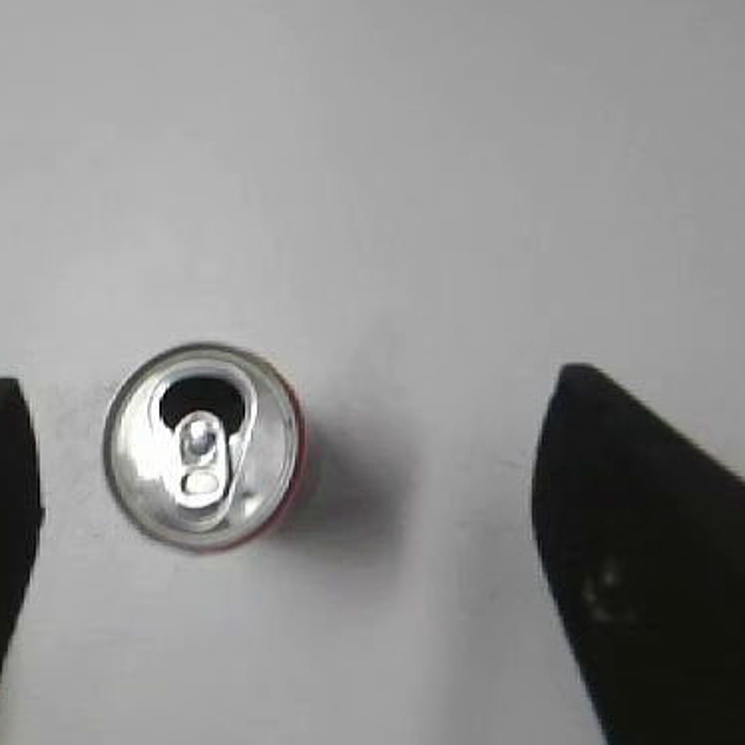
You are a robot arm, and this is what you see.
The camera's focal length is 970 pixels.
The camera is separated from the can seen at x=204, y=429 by 26 centimeters.
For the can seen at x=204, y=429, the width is 5 centimeters.
